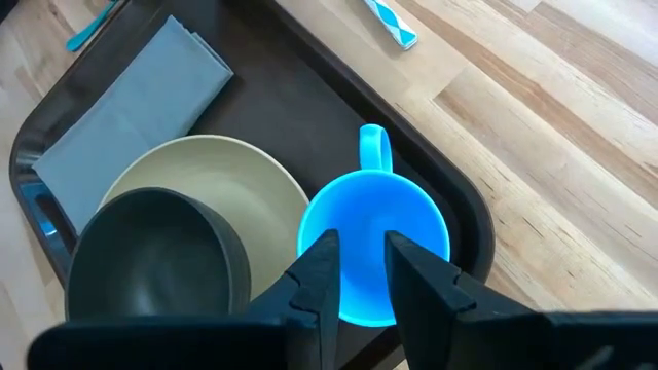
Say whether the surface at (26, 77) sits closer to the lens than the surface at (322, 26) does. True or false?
False
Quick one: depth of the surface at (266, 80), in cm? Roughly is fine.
~32 centimetres
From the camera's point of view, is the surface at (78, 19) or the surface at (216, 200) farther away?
The surface at (78, 19)
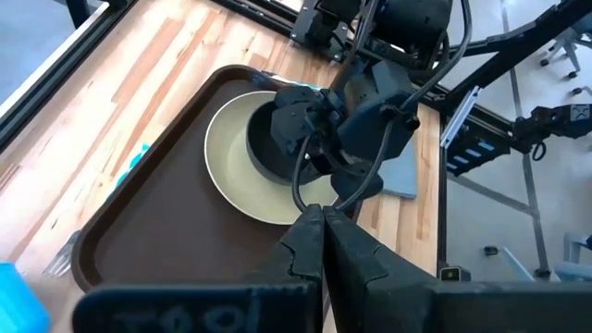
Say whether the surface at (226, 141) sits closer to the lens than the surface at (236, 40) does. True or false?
True
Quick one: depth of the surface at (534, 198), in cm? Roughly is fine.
~211 centimetres
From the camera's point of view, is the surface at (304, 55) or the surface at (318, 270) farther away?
The surface at (304, 55)
